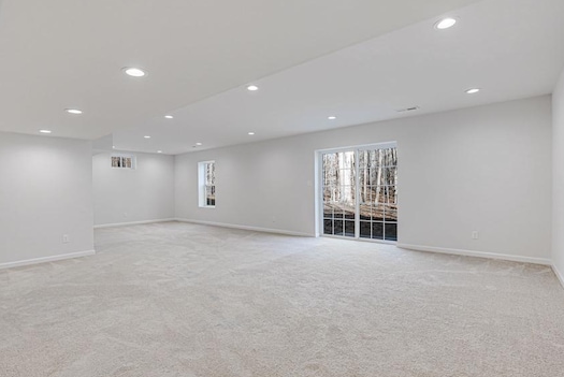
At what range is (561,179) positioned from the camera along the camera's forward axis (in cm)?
383

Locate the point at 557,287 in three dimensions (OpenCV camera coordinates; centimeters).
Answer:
(313, 113, 364)

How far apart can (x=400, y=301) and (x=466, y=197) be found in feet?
9.73

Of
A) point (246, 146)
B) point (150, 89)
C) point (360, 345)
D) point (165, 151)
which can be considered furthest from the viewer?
point (165, 151)

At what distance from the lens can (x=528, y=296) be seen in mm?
3355

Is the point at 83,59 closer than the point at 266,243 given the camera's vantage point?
Yes

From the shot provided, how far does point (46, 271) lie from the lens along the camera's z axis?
14.7 ft

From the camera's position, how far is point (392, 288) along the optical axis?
3675 millimetres

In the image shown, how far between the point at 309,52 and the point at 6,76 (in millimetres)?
2430

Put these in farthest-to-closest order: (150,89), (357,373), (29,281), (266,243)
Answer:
(266,243), (29,281), (150,89), (357,373)

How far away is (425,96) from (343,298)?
10.3 feet

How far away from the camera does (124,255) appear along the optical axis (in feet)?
18.3

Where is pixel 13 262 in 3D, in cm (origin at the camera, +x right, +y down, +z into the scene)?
(-422, 117, 476)

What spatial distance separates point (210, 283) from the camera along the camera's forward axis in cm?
390

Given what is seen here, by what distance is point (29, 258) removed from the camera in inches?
194

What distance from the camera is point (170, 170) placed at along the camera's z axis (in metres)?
11.4

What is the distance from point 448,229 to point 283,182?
3971 mm

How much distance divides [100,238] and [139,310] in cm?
530

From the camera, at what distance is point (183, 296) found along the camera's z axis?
339 centimetres

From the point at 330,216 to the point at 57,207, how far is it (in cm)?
553

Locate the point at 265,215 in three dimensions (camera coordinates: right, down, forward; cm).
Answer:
(-45, 74, 853)

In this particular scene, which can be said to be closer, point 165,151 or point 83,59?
point 83,59

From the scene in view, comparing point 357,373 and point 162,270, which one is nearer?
point 357,373
